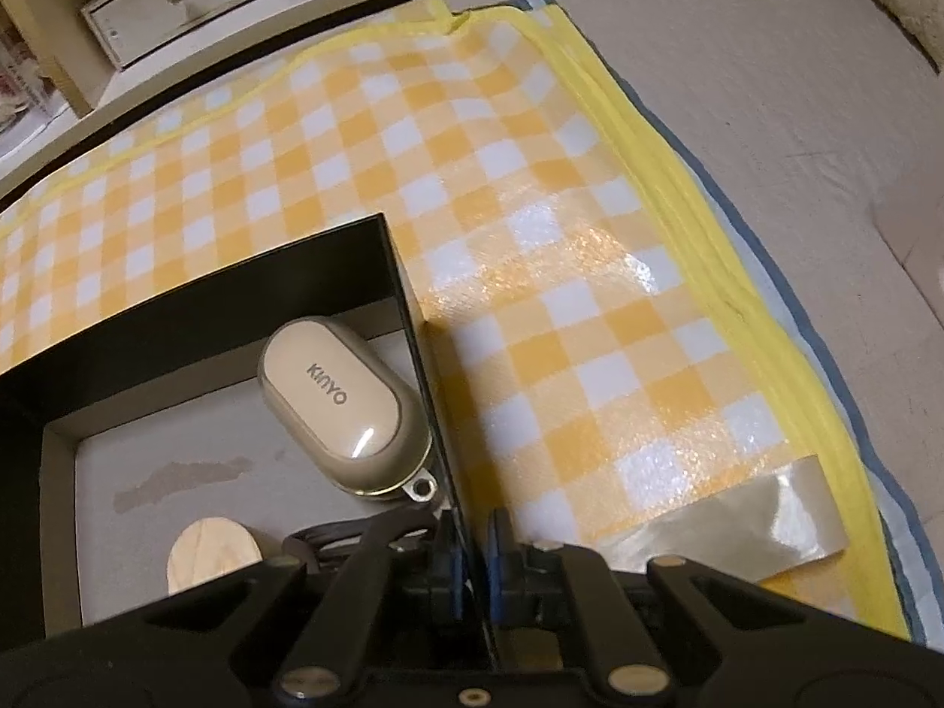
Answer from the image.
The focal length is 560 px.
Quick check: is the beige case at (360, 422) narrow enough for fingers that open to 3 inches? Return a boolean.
true
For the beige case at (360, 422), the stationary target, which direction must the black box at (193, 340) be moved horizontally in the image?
right
